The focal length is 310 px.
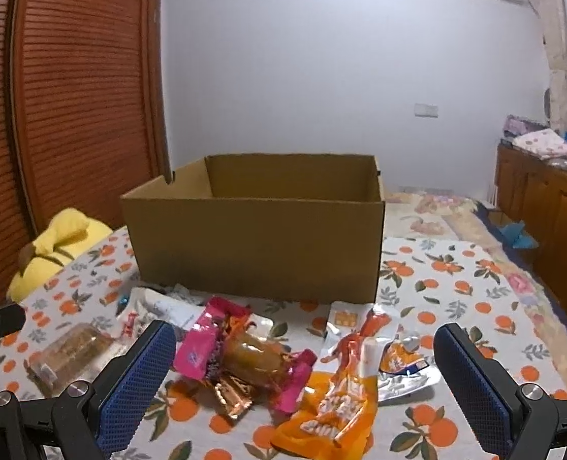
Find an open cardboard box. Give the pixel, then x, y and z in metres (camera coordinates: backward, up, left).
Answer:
(258, 242), at (-0.321, -0.012, 0.026)

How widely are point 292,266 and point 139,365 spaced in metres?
0.25

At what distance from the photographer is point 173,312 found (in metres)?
0.29

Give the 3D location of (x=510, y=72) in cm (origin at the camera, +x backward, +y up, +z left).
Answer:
(-159.5, 114.9, -160.3)

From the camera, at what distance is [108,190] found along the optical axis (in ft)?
3.48

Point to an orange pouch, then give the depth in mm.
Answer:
(333, 413), 191 mm

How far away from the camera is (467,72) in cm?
169.7

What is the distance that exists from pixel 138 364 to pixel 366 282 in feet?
0.88

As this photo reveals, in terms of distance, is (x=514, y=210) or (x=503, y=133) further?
(x=503, y=133)

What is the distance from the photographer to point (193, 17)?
1906 mm

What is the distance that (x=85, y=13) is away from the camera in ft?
2.44

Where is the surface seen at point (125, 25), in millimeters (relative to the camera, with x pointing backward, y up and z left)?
(-977, 849, 676)

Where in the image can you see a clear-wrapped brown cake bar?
[68,349]

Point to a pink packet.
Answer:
(202, 343)

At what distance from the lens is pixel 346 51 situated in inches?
72.47

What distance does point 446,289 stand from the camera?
13.39 inches

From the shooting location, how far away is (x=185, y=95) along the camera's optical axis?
7.134ft

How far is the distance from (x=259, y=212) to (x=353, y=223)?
91 mm

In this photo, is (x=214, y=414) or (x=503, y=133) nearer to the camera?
(x=214, y=414)

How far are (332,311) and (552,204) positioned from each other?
165.5 cm

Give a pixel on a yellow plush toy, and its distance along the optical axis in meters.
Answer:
(53,246), 0.625 meters

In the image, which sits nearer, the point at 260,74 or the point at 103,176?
the point at 103,176
